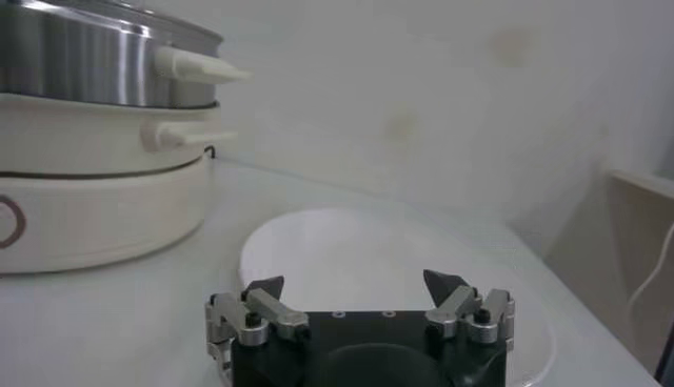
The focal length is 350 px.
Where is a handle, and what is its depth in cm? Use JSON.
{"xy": [181, 64], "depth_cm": 27.7}
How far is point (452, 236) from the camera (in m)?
0.573
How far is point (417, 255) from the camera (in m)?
0.458
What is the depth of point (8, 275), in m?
0.290
